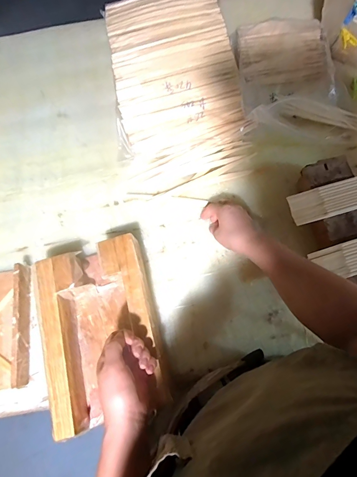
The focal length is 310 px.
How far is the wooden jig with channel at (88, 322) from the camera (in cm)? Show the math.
Endpoints: (67, 252), (93, 427)
Real size ≈ 28.7 cm
Size in pixels = √((93 - 67)² + (427 - 252)²) = 177 px
Depth = focal length · real size / size in pixels = 310 · 28.7 / 177 = 50.3 cm
